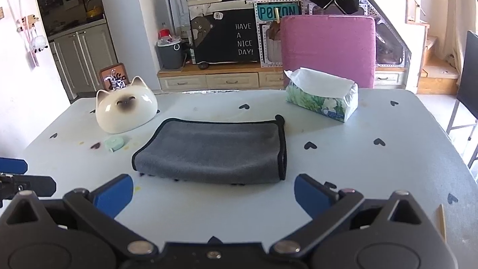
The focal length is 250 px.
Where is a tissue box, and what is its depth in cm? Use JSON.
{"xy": [330, 95], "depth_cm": 50.0}
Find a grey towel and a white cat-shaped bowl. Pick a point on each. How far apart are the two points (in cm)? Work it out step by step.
Grey towel: at (218, 153), depth ≈ 48.6 cm
White cat-shaped bowl: at (123, 109), depth ≈ 59.6 cm
Gap in the image plane ≈ 25.2 cm
Depth gap = 59.6 − 48.6 = 11.0 cm
Distance = √(gap in the image plane² + depth gap²) = √(25.2² + 11.0²) = 27.5 cm
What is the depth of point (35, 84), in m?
1.098
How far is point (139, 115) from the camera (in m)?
0.623
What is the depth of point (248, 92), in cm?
70.6
